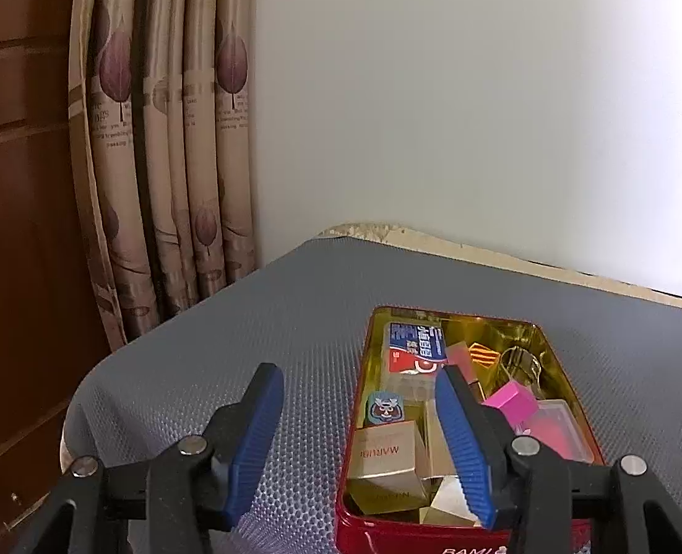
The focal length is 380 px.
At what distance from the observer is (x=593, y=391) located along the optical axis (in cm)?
33.2

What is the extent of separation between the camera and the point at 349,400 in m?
0.336

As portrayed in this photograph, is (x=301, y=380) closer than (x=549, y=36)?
Yes

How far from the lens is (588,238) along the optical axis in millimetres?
615

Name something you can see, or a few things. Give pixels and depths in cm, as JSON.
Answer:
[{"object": "red tin", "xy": [414, 545], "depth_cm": 17.4}, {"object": "patterned curtain", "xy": [167, 121], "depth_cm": 66.9}, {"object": "gold carton", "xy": [385, 452], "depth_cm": 21.3}]

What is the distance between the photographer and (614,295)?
53.5 centimetres

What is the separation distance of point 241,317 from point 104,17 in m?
0.607

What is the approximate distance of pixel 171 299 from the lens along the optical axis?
0.805 metres

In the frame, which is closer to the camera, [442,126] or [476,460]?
[476,460]

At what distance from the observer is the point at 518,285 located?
1.862 ft

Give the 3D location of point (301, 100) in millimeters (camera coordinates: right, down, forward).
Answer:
(-93, -396, 788)

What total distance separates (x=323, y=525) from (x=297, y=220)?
0.761 m

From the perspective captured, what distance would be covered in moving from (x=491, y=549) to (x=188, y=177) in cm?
83.3

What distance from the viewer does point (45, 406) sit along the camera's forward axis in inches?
25.71

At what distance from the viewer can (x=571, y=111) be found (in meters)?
0.556

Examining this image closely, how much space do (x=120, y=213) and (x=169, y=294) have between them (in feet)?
0.766

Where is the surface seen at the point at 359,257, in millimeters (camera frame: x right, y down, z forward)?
(32, -33, 649)
